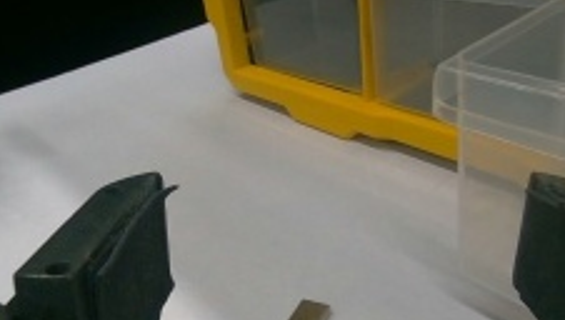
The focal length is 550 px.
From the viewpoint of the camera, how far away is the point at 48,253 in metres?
0.074

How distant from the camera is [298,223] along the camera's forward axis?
26.8 cm

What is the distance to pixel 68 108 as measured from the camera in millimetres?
439

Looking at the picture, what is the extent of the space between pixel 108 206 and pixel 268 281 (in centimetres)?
15.4

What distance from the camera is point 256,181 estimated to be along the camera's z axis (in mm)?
307

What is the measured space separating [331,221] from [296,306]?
5.8cm

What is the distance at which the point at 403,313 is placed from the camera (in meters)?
0.208

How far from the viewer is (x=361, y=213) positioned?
268mm

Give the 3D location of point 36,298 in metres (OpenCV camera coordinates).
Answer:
(-0.031, 0.018, 0.069)

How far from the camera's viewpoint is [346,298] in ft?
0.718

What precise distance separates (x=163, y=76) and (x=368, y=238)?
0.954 feet

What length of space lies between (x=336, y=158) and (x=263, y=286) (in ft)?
0.363

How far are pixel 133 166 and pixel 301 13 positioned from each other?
0.139 meters

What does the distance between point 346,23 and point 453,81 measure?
0.178 metres

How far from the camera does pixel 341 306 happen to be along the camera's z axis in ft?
0.707

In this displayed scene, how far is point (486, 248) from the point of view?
0.568ft

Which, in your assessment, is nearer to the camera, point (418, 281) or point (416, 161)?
point (418, 281)

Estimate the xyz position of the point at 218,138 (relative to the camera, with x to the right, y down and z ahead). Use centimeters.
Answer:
(-4.1, -1.3, 36.1)

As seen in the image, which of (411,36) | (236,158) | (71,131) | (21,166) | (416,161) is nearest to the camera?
(411,36)

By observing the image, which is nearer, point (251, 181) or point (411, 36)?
point (411, 36)

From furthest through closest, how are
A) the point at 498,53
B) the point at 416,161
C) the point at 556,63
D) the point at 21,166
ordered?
the point at 21,166 → the point at 416,161 → the point at 556,63 → the point at 498,53

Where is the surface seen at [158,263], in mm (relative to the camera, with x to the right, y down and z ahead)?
(-22, 19, 96)

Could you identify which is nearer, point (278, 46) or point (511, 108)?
point (511, 108)
